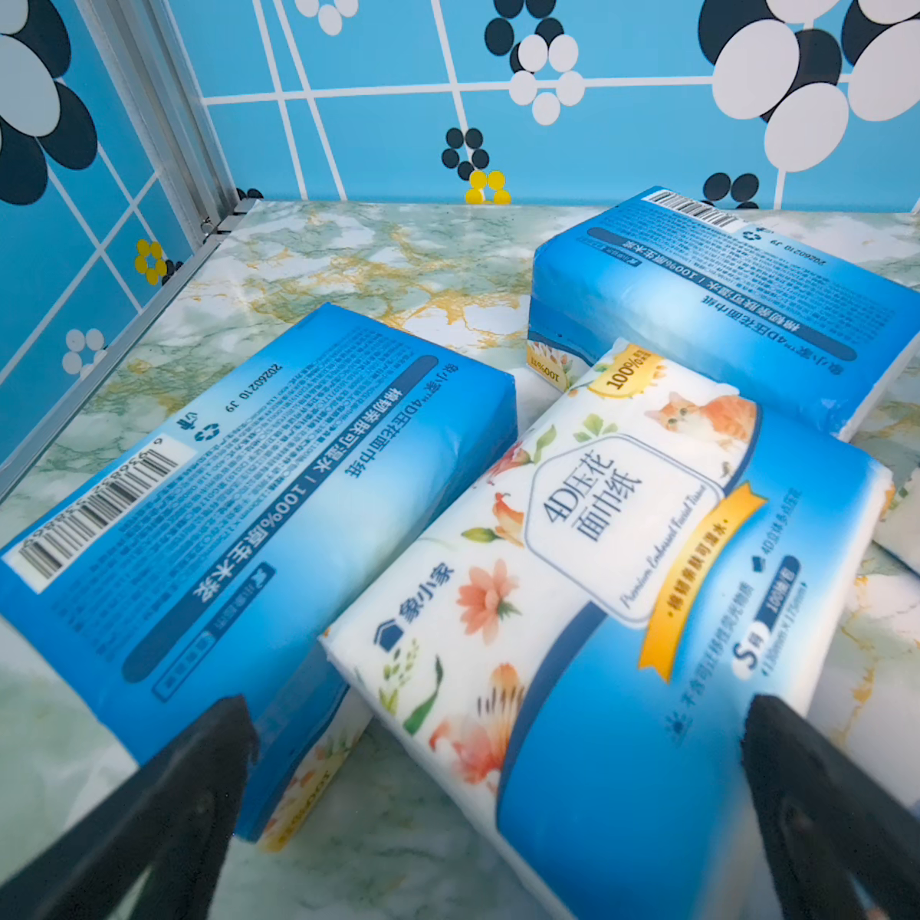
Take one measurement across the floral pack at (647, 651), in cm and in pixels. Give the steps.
True size ~ 13.0 cm
Edge pixels: (475, 824), (852, 447)
Size in pixels = sqrt((852 - 475)**2 + (824 - 447)**2) = 533 px
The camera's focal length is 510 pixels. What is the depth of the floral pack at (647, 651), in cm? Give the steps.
Distance = focal length * true size / size in pixels = 510 * 13.0 / 533 = 12.4 cm
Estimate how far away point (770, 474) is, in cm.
13.6
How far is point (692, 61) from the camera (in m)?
0.363
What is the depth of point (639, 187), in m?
0.420
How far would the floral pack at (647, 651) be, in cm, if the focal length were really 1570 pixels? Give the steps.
Distance = focal length * true size / size in pixels = 1570 * 13.0 / 533 = 38.3 cm
